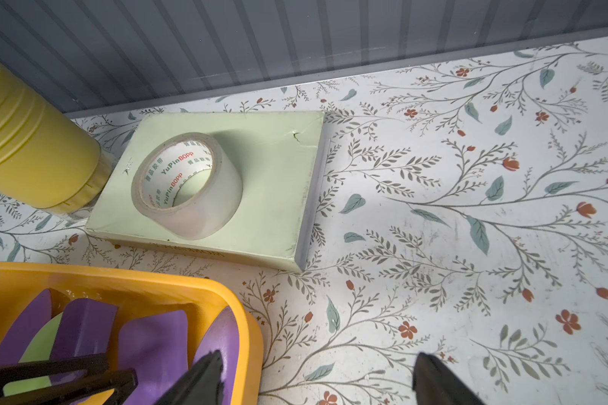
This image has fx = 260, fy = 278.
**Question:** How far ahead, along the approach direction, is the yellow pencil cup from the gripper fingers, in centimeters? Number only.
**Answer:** 21

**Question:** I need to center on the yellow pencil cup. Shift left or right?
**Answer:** left

